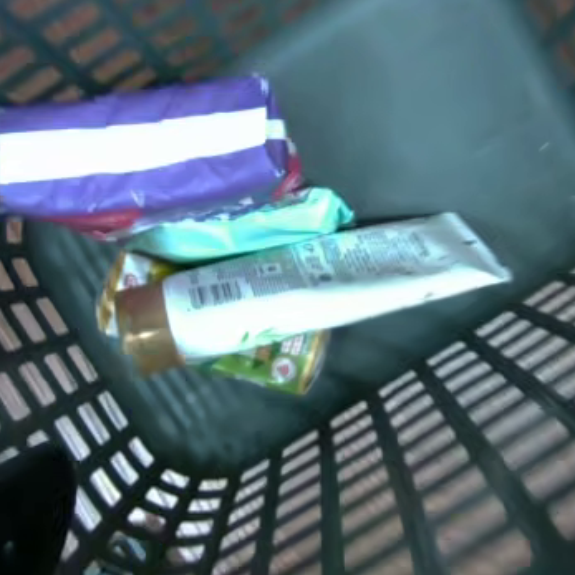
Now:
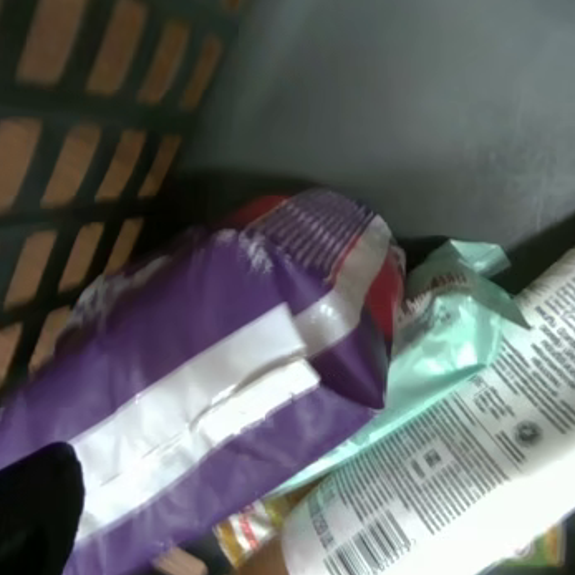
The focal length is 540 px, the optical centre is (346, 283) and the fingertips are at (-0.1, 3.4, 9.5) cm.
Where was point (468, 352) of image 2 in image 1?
[316, 221]
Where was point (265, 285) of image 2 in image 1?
[262, 98]
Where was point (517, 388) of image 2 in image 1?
[330, 261]
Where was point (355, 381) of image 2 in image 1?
[276, 158]
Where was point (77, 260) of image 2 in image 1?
[108, 68]
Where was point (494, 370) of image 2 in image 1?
[323, 249]
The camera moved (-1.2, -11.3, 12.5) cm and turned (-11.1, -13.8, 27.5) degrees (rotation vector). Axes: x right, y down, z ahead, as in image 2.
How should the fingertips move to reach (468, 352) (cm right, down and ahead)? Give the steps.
In image 1: (316, 221)
Lens distortion: small
Corrected for the turn = (316, 221) rotated by (11.1, 13.8, -27.5) degrees = (391, 104)
Parallax in y = 104 − 352 = -248 px
Pixels from centre = 104 − 283 = -179 px
Depth = (focal length × move down − pixels from centre × move ahead) ÷ parallax = (540 × (-11.3) − (-179) × 12.5) ÷ (-248) = (-6102 − (-2237.5)) ÷ (-248) = -3864.5 ÷ (-248) = 15.6 cm
Right of the camera = (x − centre x) × depth ÷ focal length = (468 − 346) × 15.6 ÷ 540 = 3.5 cm
Down from the camera = (y − centre y) × depth ÷ focal length = (352 − 283) × 15.6 ÷ 540 = 2.0 cm
Offset = (right, down, depth) − fingertips = (3.5, 2.0, 15.6) − (-0.1, 3.4, 9.5) = (3.6, -1.4, 6.1) cm
Between the fingers? no
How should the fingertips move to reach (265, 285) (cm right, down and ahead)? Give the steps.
In image 1: (262, 98)
Lens distortion: small
Corrected for the turn = (262, 98) rotated by (11.1, 13.8, -27.5) degrees = (281, 16)
Parallax in y = 16 − 285 = -269 px
Pixels from centre = 16 − 283 = -267 px
Depth = (focal length × move down − pixels from centre × move ahead) ÷ parallax = (540 × (-11.3) − (-267) × 12.5) ÷ (-269) = (-6102 − (-3337.5)) ÷ (-269) = -2764.5 ÷ (-269) = 10.3 cm
Right of the camera = (x − centre x) × depth ÷ focal length = (265 − 346) × 10.3 ÷ 540 = -1.5 cm
Down from the camera = (y − centre y) × depth ÷ focal length = (285 − 283) × 10.3 ÷ 540 = 0.0 cm
Offset = (right, down, depth) − fingertips = (-1.5, 0.0, 10.3) − (-0.1, 3.4, 9.5) = (-1.4, -3.4, 0.8) cm
Between the fingers? no
